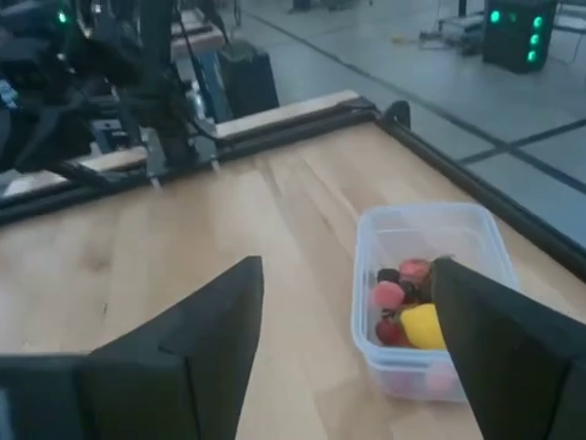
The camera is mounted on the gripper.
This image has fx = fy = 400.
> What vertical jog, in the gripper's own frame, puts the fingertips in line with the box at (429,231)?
9.8 cm down
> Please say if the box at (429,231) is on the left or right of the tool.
right
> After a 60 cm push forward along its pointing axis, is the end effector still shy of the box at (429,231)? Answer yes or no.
no
